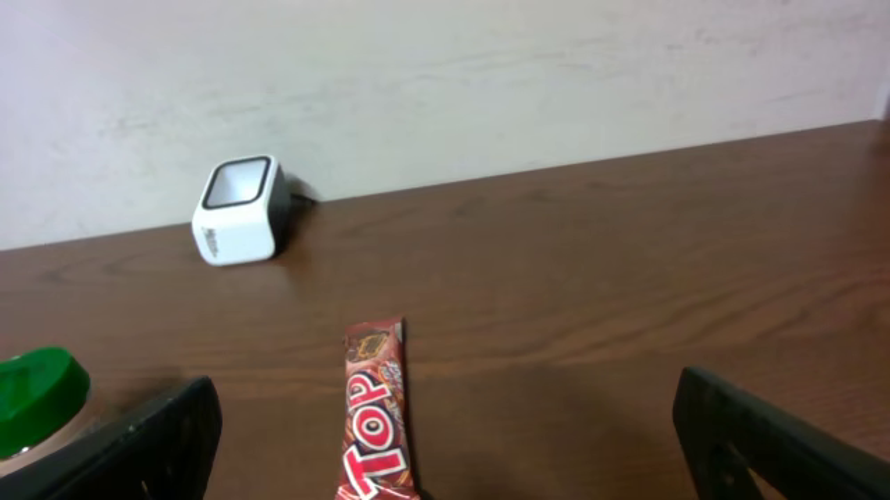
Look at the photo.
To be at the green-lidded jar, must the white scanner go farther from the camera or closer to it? Closer.
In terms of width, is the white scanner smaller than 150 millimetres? Yes.
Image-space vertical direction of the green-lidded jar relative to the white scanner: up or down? Down.
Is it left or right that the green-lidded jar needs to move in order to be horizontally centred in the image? Right.
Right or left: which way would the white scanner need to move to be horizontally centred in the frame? Right.
